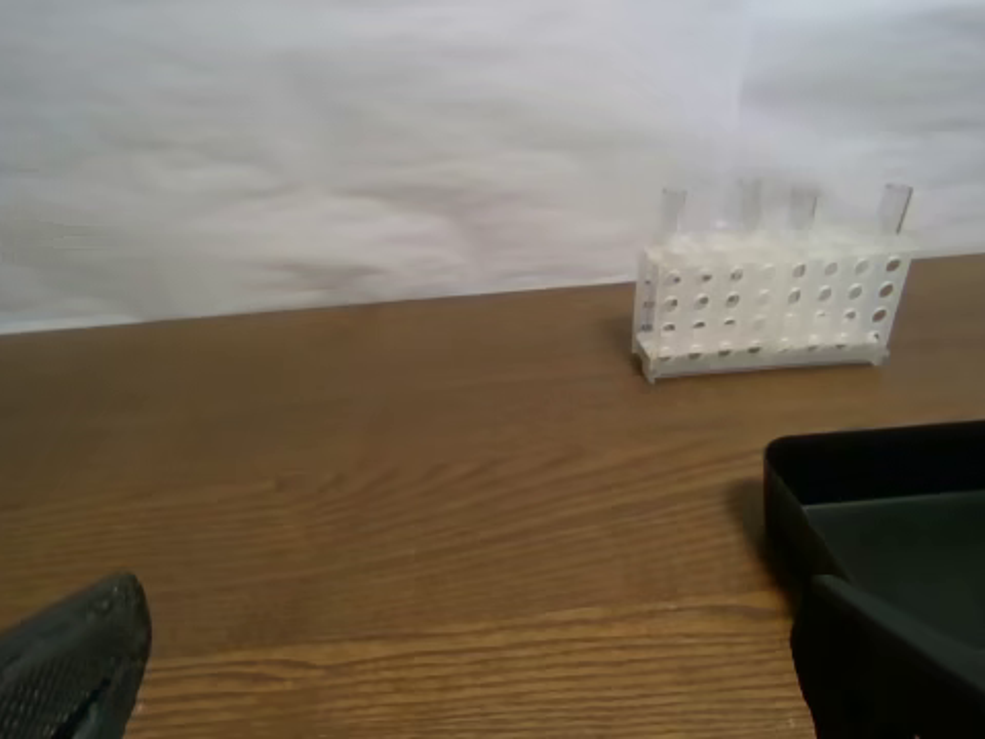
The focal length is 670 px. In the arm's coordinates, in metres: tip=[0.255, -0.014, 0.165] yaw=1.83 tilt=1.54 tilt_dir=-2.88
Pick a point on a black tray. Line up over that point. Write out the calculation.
Black tray: at (969, 516)
Spot straight below the gripper: below the picture
Gap right in the picture ≈ 0.245 m
Gap up in the picture ≈ 0.217 m
Picture right, in the arm's axes = (cos(yaw), sin(yaw)) = (cos(1.83), sin(1.83)) = (-0.256, 0.967)
Picture up, in the arm's axes = (-sin(yaw), cos(yaw)) = (-0.967, -0.256)
Move = gap right * picture right + gap up * picture up = 0.245 * (-0.256, 0.967) + 0.217 * (-0.967, -0.256) = (-0.273, 0.181) m
Target = tip + move = (0.255, -0.014) + (-0.273, 0.181) = (-0.018, 0.167) m
Length of the move = sqrt((-0.273)^2 + 0.181^2) = 0.328 m
Lined up to begin with (within 0.02 m)? 0.328 >= 0.02, so no
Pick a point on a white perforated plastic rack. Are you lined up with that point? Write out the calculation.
White perforated plastic rack: at (760, 298)
Spot straight below the gripper: below the picture
Gap right in the picture ≈ 0.173 m
Gap up in the picture ≈ 0.362 m
Picture right, in the arm's axes = (cos(yaw), sin(yaw)) = (cos(1.83), sin(1.83)) = (-0.256, 0.967)
Picture up, in the arm's axes = (-sin(yaw), cos(yaw)) = (-0.967, -0.256)
Move = gap right * picture right + gap up * picture up = 0.173 * (-0.256, 0.967) + 0.362 * (-0.967, -0.256) = (-0.394, 0.075) m
Target = tip + move = (0.255, -0.014) + (-0.394, 0.075) = (-0.139, 0.061) m
Length of the move = sqrt((-0.394)^2 + 0.075^2) = 0.401 m
Lined up (within 0.02 m)? 0.401 >= 0.02, so no
